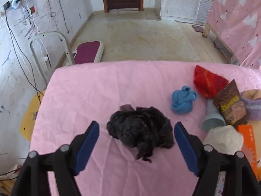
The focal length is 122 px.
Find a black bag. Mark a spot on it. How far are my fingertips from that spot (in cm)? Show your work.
Where the fingertips would meet: at (135, 126), depth ≈ 13.1 cm
Black bag: at (141, 128), depth ≈ 10.9 cm
Forward = object depth - fingertip depth = 10.9 - 13.1 = -2.2 cm
Right of the fingertips ≈ 0.5 cm
Down from the fingertips ≈ -0.3 cm
Distance = √(forward² + right² + down²) = √((-2.2)² + 0.5² + (-0.3)²) = 2.3 cm
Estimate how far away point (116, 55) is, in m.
1.38
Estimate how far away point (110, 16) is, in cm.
213.5
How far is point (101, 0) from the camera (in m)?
2.04
